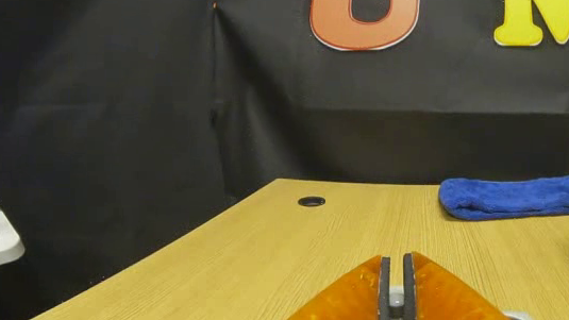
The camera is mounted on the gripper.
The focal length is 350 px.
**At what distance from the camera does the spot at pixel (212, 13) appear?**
0.870 metres, roughly.

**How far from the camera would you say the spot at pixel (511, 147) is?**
It's roughly 0.584 metres from the lens.

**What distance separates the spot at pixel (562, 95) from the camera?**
About 0.503 metres from the camera.

